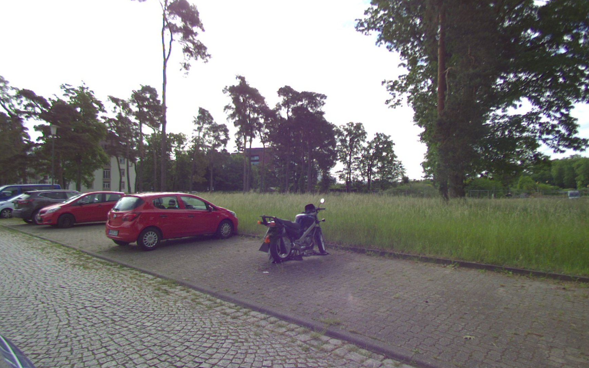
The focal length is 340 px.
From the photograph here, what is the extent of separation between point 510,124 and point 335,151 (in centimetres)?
3344

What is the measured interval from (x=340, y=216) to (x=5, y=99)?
70040 millimetres

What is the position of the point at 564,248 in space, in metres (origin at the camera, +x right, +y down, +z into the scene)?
(5.08, 1.17, 6.58)

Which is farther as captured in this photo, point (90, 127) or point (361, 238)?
point (90, 127)

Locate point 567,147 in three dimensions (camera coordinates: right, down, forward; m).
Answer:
(19.39, -2.52, 24.92)

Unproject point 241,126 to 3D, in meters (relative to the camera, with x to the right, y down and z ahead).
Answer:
(-8.41, -8.72, 52.99)

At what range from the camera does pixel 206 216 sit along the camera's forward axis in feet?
32.9

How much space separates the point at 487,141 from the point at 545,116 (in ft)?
16.6

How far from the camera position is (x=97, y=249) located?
905cm

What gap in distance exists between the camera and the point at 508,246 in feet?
23.5

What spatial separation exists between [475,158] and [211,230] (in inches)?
703

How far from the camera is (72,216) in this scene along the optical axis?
45.6 feet

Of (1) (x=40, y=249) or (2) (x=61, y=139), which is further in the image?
(2) (x=61, y=139)

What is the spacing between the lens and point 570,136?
23.4m

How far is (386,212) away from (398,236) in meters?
0.91

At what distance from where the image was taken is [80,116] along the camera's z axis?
56005 millimetres

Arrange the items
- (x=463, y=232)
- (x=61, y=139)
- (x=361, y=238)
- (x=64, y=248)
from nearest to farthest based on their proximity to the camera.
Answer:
(x=463, y=232) < (x=361, y=238) < (x=64, y=248) < (x=61, y=139)

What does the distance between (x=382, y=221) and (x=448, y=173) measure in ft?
47.3

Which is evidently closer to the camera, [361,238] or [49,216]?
[361,238]

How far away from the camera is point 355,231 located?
9298mm

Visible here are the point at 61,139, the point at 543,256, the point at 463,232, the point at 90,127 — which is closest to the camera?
the point at 543,256

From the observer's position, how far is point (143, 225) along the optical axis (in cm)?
848

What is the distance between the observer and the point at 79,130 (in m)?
52.3
